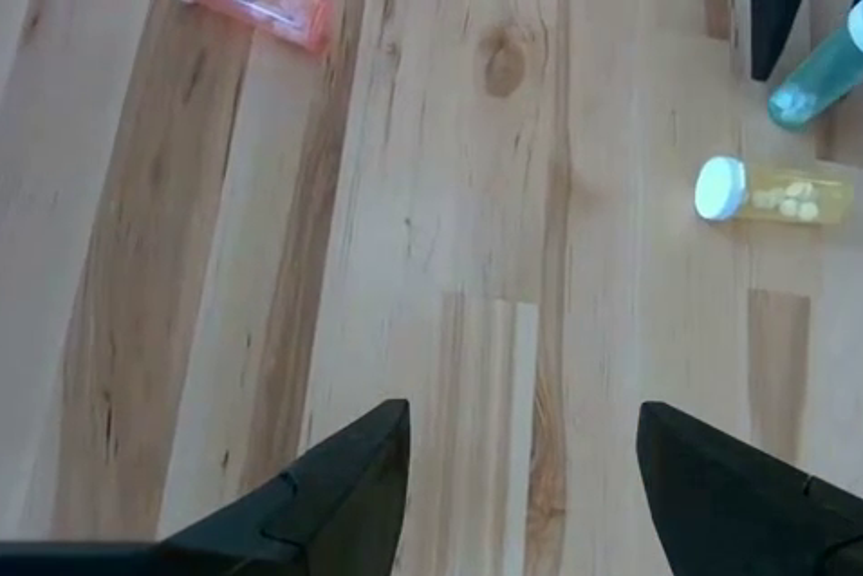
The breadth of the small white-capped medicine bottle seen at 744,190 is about 0.9 inches.
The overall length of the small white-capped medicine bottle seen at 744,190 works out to 2.8 inches.
